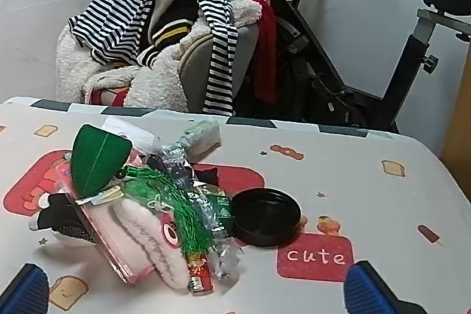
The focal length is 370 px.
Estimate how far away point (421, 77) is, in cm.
108.6
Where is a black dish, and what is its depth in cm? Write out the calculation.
Pixel: (265, 215)
Edge pixels: (233, 217), (300, 217)
Apparent span = 300 - 233 = 67 px
Real span ≈ 8.4 cm
Depth = focal length * real span / apparent span = 370 * 8.4 / 67 = 46.4 cm
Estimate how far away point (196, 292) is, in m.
0.37
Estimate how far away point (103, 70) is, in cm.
107.6
